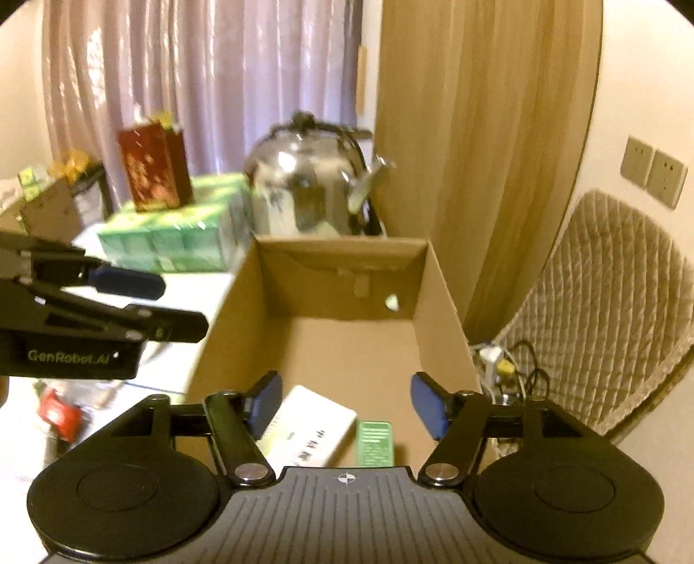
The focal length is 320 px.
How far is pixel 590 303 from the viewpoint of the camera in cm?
49.8

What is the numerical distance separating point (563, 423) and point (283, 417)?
0.898 feet

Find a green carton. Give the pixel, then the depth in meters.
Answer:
[374,442], 0.251 meters

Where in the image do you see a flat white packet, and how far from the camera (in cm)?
(309, 430), 29.1 cm

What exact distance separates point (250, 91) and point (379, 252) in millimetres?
1263

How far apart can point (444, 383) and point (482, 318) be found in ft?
2.184

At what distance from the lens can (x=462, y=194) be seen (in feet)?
2.103

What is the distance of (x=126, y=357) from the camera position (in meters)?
0.103

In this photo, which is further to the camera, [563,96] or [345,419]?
[563,96]

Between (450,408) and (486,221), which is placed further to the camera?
(486,221)

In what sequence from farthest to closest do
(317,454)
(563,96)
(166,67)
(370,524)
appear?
1. (166,67)
2. (563,96)
3. (317,454)
4. (370,524)

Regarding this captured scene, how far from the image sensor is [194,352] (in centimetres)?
39.1

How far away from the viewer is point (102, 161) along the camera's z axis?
4.044 ft

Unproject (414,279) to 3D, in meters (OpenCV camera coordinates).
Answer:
(0.086, -0.026, 0.396)

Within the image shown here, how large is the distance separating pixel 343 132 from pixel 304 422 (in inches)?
17.18

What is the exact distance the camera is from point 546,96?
479 mm

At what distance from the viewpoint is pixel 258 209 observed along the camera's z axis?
0.533 m

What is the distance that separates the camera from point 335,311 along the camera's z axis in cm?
43.3

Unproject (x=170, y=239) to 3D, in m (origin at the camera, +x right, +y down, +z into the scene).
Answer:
(-0.288, -0.100, 0.473)
